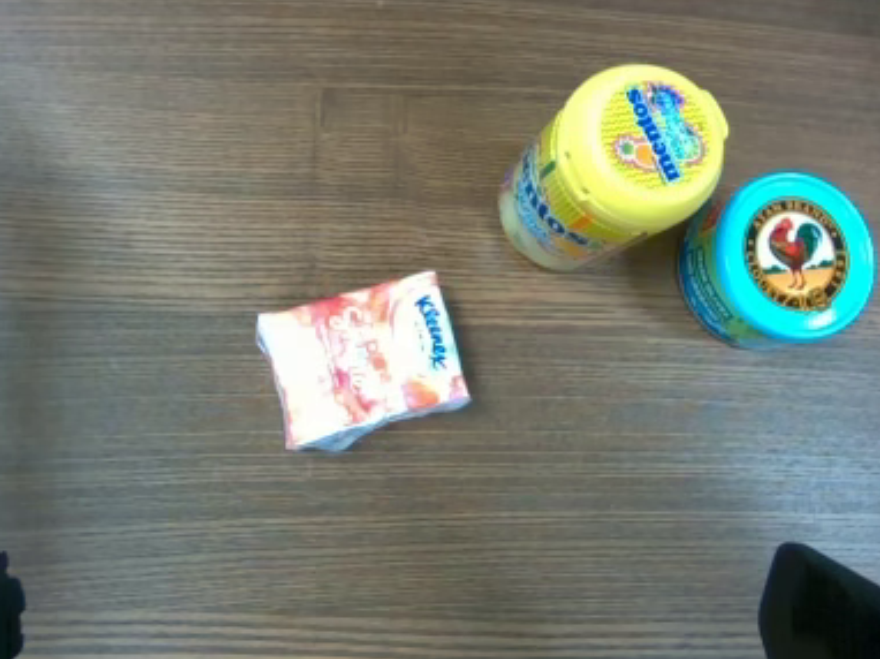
Straight-line distance, the blue can located at (775, 266) to the container located at (611, 178): 0.116 m.
Lengthwise, the container located at (611, 178) comes in at around 0.092 m.
Between the blue can and the container located at (611, 178), the one more in the foreground is the container.
The container located at (611, 178) is approximately 0.052 m in width.
